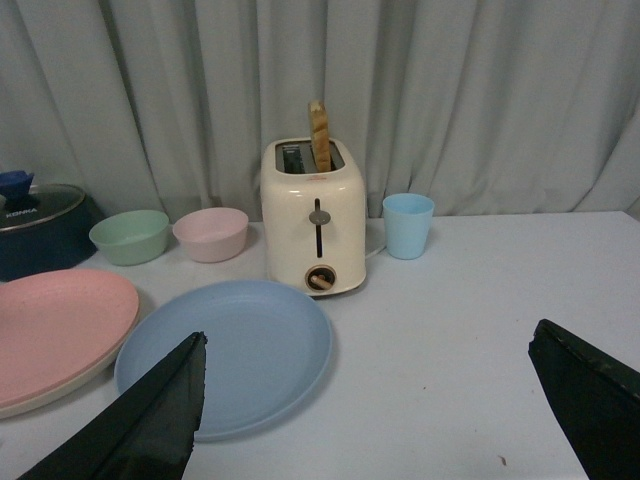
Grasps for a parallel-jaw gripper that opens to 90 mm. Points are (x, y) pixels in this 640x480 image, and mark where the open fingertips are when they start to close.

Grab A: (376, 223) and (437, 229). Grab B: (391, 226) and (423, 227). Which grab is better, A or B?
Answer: A

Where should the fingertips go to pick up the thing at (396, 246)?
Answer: [[376, 225], [436, 231]]

